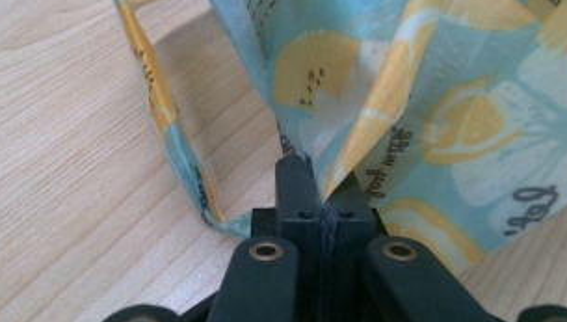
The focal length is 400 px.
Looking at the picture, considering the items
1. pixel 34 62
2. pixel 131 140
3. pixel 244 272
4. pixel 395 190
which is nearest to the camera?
pixel 244 272

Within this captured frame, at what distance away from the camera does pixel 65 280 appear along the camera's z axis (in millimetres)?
138

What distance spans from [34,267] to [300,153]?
10.5 cm

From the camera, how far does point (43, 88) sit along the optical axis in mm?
173

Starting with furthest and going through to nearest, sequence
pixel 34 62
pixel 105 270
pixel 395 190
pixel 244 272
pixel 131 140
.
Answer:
1. pixel 34 62
2. pixel 131 140
3. pixel 105 270
4. pixel 395 190
5. pixel 244 272

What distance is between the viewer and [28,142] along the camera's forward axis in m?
0.162

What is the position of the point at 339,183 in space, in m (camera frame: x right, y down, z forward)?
(0.013, 0.005, 0.093)

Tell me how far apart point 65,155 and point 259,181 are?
8.0 centimetres

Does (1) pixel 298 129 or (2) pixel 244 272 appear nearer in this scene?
(2) pixel 244 272

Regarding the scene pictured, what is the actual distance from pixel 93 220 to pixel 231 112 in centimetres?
6.6

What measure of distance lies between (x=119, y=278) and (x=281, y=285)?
0.310ft

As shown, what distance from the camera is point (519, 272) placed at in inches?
5.00

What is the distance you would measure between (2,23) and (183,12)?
0.302 ft

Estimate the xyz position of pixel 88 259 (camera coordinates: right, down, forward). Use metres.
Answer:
(-0.069, 0.035, 0.140)

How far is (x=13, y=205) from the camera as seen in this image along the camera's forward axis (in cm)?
15.1

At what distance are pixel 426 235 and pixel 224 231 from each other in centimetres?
6.6

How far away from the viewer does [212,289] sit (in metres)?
0.132

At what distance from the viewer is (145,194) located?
148 mm

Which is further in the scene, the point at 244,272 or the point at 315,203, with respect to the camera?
the point at 315,203

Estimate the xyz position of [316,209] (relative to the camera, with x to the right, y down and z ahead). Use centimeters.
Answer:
(0.7, 1.0, 8.6)

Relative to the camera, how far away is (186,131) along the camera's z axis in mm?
156

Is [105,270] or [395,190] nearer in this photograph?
[395,190]

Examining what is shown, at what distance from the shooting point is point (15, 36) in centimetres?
18.7
